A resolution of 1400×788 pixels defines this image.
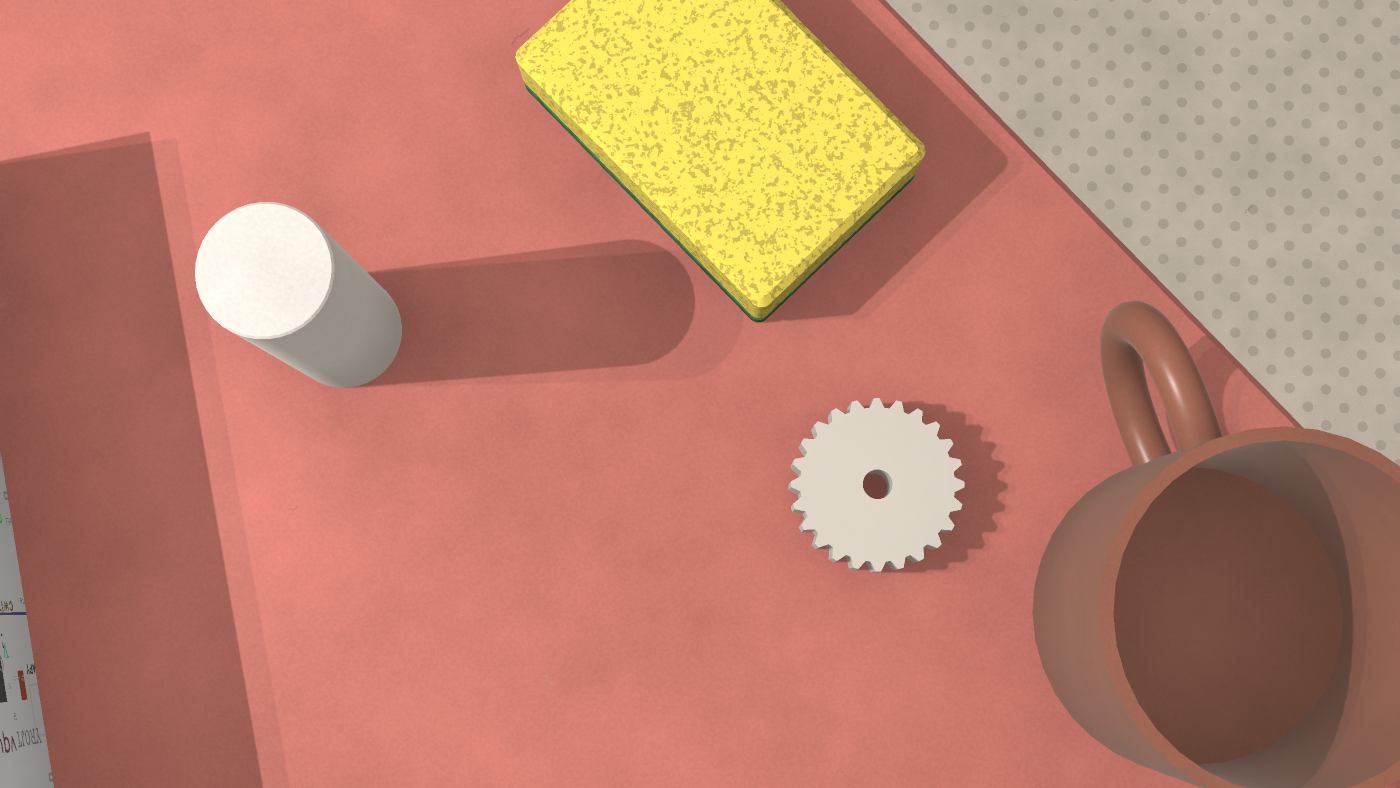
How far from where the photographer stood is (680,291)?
1.527ft

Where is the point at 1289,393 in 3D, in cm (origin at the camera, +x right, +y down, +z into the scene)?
(36.5, 0.0, 111.6)

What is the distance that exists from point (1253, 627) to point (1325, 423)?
70.9 cm

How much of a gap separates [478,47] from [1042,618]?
206 mm

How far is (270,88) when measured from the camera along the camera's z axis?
0.472 metres

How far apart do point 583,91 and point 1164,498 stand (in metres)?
0.178

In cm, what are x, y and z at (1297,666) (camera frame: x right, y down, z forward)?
(14.9, 6.8, 45.0)

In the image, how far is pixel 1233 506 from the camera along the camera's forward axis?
1.491 ft

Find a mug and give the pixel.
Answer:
(1226,589)

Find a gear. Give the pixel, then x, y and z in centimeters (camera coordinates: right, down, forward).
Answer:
(903, 471), at (5.0, 1.9, 44.7)

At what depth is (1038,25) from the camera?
1.144 meters

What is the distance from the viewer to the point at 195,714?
0.453 metres

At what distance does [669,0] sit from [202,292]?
0.141 metres

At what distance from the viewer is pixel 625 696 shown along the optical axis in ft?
1.488

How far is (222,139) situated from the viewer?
1.544ft

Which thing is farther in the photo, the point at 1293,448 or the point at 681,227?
the point at 681,227

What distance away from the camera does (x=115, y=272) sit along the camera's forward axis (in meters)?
0.467

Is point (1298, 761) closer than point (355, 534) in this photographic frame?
Yes

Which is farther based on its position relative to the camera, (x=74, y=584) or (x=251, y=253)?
(x=74, y=584)
